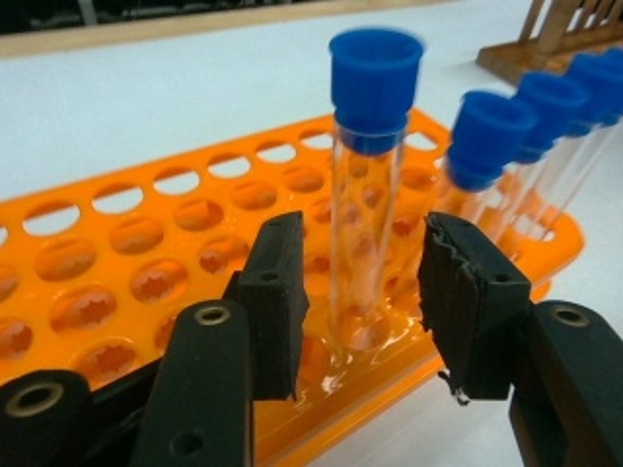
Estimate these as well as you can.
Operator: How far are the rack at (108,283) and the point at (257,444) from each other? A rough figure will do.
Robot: 7 cm
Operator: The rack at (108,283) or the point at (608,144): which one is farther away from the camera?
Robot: The point at (608,144)
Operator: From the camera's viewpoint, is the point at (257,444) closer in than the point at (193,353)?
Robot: No
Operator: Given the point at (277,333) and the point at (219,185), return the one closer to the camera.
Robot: The point at (277,333)
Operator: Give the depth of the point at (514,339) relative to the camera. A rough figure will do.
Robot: 7 cm
